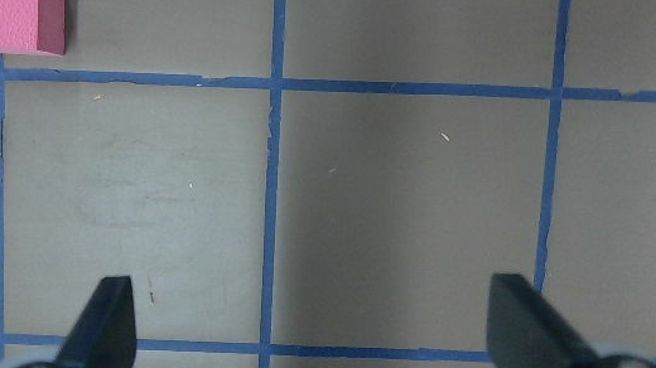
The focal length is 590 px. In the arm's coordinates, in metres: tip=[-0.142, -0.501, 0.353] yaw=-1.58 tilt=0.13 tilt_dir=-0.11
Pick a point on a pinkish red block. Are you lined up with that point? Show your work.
Pinkish red block: pixel (8, 8)
Where the gripper would land: (285, 157)
Error right in the picture: about -0.209 m
Error up in the picture: about 0.121 m
Picture right, in the arm's axes = (cos(yaw), sin(yaw)) = (cos(-1.58), sin(-1.58)) = (-0.009, -1.000)
Picture up, in the arm's axes = (-sin(yaw), cos(yaw)) = (1.000, -0.009)
Move = error right * picture right + error up * picture up = -0.209 * (-0.009, -1.000) + 0.121 * (1.000, -0.009) = (0.123, 0.208) m
Goal = tip + move = (-0.142, -0.501) + (0.123, 0.208) = (-0.019, -0.293) m
Length of the move = sqrt(0.123^2 + 0.208^2) = 0.242 m
Lined up (within 0.02 m)? 0.242 >= 0.02, so no
